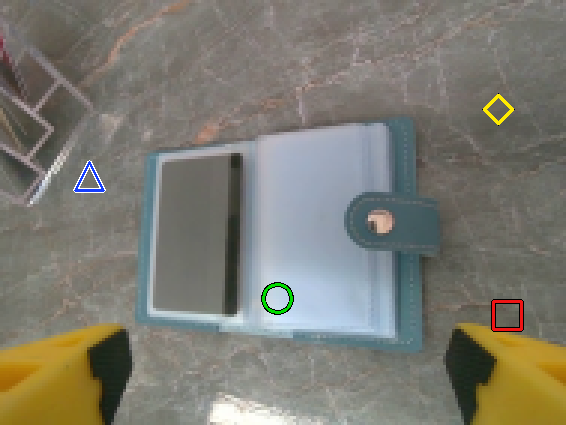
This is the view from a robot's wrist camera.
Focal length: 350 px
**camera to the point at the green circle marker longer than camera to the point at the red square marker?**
yes

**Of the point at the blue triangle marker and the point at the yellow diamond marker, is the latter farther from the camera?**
no

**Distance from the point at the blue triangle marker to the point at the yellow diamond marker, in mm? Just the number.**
251

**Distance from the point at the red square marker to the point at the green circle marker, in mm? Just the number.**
97

